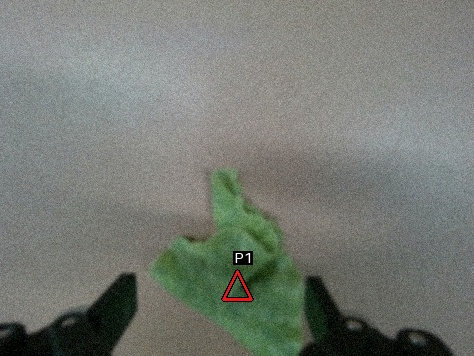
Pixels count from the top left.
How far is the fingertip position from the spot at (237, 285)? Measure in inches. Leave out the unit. 0.9
